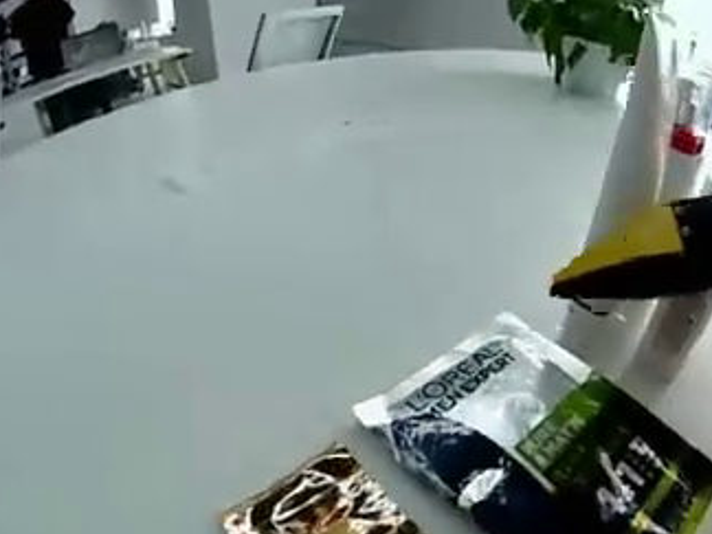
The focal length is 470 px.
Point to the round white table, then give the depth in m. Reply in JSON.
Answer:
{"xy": [128, 277], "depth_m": 0.320}

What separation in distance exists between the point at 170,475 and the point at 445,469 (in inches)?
4.92

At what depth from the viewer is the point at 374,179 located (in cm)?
43.8

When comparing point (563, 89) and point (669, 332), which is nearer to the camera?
point (669, 332)

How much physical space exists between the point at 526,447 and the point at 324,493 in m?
0.093

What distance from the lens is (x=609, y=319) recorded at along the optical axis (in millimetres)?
226

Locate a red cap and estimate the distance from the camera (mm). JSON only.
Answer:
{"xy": [686, 141], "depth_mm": 195}

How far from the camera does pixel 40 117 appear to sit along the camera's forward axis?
1.767m

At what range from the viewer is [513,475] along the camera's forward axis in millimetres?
176

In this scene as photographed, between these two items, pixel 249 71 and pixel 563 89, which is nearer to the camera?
pixel 563 89

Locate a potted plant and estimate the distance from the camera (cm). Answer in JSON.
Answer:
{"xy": [587, 12], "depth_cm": 74.9}

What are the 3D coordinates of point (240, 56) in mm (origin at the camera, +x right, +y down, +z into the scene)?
(-689, -1331, 2602)

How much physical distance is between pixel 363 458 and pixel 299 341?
0.084 metres

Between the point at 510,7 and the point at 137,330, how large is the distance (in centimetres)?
98.4

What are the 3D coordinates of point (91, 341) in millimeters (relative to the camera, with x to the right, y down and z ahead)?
(-172, 41, 263)

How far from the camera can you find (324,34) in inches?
52.57

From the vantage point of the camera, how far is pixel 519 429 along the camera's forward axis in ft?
0.641

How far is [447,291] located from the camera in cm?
29.0

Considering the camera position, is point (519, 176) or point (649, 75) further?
point (519, 176)

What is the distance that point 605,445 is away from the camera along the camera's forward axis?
0.185 meters
